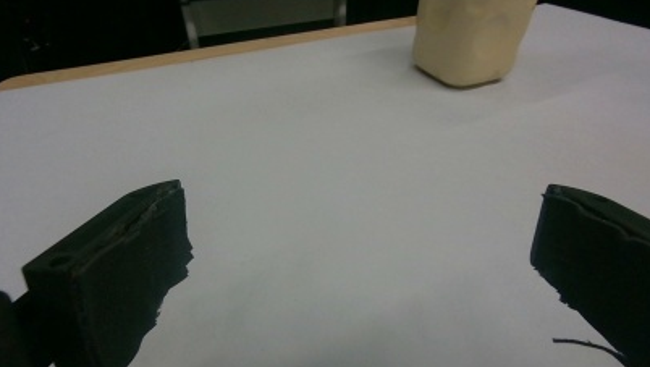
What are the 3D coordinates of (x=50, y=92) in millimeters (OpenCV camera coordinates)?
(-254, -84, 322)

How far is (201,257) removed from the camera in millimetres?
181

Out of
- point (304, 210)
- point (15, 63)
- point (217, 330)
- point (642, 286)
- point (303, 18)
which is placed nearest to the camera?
point (642, 286)

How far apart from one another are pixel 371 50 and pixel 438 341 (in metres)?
0.348

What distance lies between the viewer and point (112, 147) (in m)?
0.255

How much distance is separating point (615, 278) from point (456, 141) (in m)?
0.211

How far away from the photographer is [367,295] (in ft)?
0.544

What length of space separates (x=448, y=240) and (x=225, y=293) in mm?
120

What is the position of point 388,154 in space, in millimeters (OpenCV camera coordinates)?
(46, -21, 254)

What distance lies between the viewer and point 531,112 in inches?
12.06

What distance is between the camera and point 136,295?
0.069 m

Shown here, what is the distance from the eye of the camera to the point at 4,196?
0.702 feet

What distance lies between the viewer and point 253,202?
0.213m

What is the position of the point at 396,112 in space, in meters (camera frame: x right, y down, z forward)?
(0.062, -0.061, 0.301)

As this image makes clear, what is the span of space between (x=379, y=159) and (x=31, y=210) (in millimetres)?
219

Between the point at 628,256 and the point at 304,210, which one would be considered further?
the point at 304,210

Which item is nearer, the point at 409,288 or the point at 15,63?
the point at 409,288

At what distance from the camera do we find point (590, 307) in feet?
0.245

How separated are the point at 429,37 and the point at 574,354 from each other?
0.930 feet

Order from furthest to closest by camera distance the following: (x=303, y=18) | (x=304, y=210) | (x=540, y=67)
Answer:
1. (x=303, y=18)
2. (x=540, y=67)
3. (x=304, y=210)

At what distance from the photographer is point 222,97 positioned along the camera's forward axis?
0.318m

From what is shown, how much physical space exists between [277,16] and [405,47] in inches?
57.61
